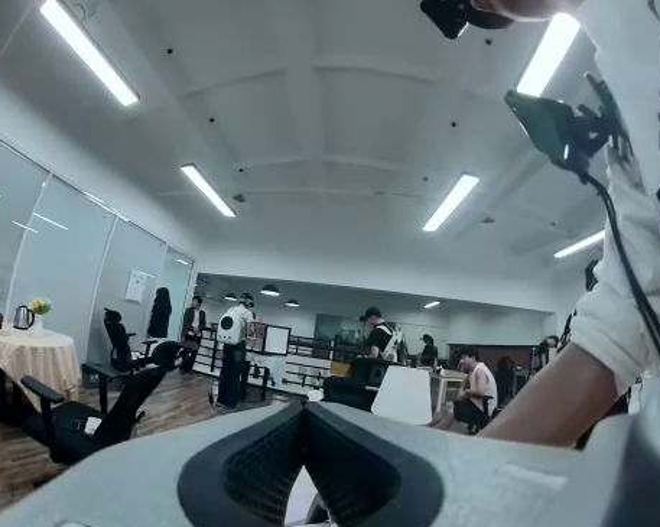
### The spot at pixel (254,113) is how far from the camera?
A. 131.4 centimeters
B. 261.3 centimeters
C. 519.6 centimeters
B

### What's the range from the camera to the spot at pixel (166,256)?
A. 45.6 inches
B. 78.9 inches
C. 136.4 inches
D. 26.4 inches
C

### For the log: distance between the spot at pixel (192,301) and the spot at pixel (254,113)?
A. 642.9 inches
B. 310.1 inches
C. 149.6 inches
C

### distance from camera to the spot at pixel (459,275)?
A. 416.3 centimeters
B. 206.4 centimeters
A

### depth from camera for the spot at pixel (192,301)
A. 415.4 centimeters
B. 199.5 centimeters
A

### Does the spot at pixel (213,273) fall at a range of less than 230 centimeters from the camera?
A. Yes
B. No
B

